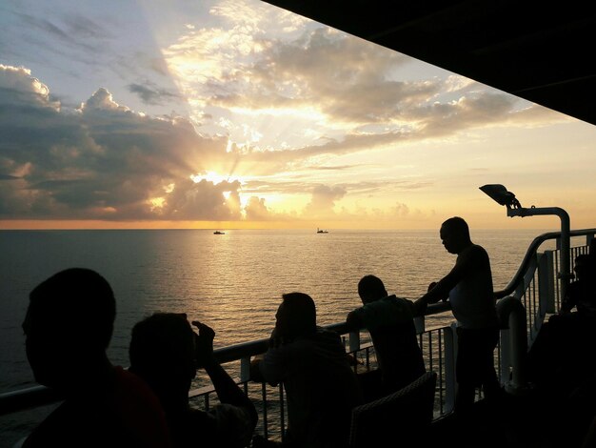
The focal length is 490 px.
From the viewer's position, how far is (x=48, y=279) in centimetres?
130

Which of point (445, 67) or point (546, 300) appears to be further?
point (546, 300)

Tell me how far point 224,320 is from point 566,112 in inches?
1764

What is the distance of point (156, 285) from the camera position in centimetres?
7706

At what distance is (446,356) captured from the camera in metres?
4.54

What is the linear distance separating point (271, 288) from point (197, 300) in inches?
463

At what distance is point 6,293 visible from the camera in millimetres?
79625

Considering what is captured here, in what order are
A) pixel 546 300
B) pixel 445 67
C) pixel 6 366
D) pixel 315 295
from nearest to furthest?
pixel 445 67 → pixel 546 300 → pixel 6 366 → pixel 315 295

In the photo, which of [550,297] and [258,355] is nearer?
[258,355]

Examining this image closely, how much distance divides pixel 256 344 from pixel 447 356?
2.46 meters

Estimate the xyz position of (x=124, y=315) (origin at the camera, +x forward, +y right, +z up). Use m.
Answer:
(54.81, -19.41, -10.26)

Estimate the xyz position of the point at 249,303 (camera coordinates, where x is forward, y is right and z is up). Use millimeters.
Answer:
(56688, -5554, -9183)

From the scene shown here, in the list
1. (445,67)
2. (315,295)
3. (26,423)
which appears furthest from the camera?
(315,295)

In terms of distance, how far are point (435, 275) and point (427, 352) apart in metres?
46.3

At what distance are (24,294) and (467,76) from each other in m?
87.7

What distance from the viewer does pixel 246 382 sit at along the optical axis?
9.32ft

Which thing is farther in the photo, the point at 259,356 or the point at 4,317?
the point at 4,317

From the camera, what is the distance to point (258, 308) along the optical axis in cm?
5372

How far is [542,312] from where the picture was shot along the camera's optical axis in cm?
600

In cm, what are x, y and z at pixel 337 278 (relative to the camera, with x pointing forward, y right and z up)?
(7694, 619, -858)

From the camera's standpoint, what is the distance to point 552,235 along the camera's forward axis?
6.39m

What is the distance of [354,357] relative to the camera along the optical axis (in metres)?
3.00

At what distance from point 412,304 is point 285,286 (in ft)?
219
